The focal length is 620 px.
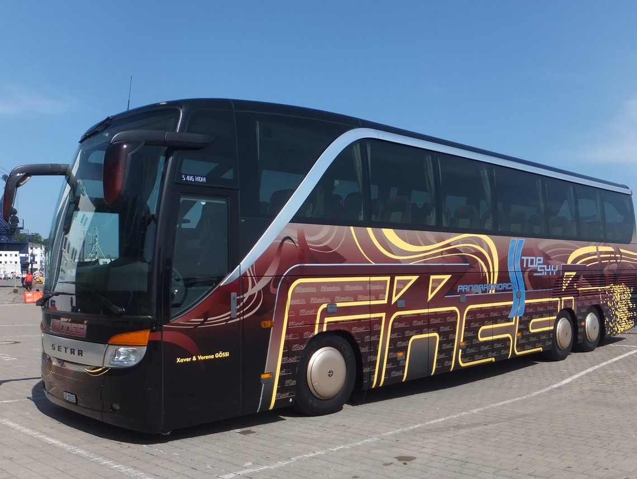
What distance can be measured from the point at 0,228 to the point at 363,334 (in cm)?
4706

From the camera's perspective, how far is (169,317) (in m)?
6.52

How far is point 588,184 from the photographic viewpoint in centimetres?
1481

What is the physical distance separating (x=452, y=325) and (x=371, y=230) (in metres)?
2.61

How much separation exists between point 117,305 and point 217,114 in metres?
2.42

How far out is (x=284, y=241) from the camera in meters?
7.65

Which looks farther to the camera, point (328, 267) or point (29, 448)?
point (328, 267)

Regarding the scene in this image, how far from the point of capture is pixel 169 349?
256 inches

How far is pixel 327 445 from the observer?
6742 millimetres

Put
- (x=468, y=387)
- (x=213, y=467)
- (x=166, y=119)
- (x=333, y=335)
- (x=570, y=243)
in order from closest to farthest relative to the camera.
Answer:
1. (x=213, y=467)
2. (x=166, y=119)
3. (x=333, y=335)
4. (x=468, y=387)
5. (x=570, y=243)

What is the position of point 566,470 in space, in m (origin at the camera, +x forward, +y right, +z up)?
(5.88, 2.34, -2.18)

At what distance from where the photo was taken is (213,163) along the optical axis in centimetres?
705

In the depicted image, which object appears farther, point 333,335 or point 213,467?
point 333,335

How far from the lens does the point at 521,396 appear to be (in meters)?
9.86

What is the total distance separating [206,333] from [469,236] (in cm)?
546

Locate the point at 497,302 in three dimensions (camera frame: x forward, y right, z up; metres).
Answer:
(11.37, 3.27, -1.15)

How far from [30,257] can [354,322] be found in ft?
222

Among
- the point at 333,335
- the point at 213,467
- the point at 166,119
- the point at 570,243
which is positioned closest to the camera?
the point at 213,467

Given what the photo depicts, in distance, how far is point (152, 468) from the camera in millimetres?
5880

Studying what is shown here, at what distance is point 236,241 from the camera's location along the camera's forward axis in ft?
23.4

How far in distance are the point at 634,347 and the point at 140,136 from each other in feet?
47.3

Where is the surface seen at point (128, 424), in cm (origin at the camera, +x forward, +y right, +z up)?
(648, -198, -192)

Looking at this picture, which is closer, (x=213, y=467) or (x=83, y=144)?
(x=213, y=467)
